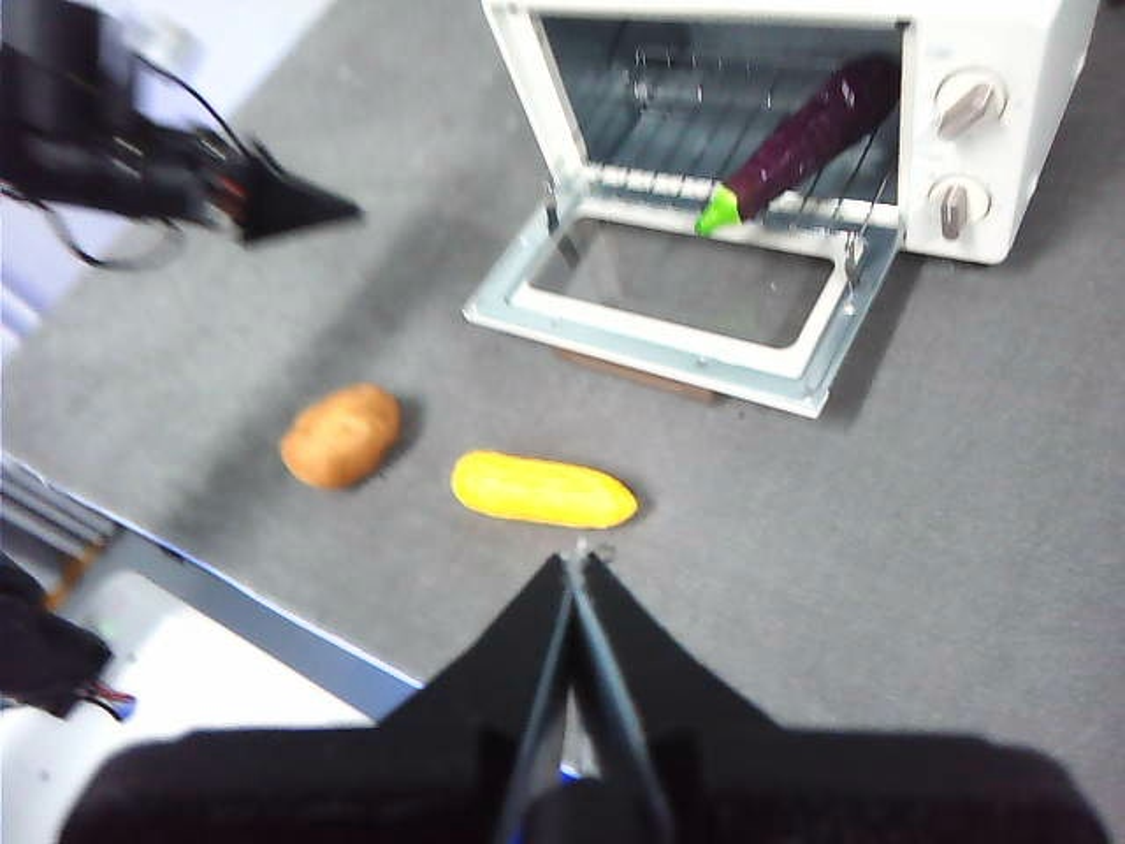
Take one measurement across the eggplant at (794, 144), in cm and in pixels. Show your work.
Actual size ~ 3.8 cm
Opposite edges: (778, 127), (817, 169)
Apparent size = sqrt((817 - 778)**2 + (169 - 127)**2) = 57 px
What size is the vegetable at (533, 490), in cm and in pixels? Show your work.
Actual size ~ 13.2 cm
Opposite edges: (452, 477), (636, 507)
Apparent size = sqrt((636 - 452)**2 + (507 - 477)**2) = 186 px
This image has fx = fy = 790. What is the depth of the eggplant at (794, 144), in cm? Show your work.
Distance = focal length * actual size / apparent size = 790 * 3.8 / 57 = 52.7 cm
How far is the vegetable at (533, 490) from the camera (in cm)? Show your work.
Distance = focal length * actual size / apparent size = 790 * 13.2 / 186 = 56.1 cm
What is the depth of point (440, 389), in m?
0.652
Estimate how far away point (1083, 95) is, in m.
0.615
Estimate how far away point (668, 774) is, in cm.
6.7
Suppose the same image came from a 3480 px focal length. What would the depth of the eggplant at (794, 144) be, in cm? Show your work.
Distance = focal length * actual size / apparent size = 3480 * 3.8 / 57 = 232.0 cm
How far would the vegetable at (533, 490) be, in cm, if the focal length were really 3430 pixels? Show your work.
Distance = focal length * actual size / apparent size = 3430 * 13.2 / 186 = 243.4 cm
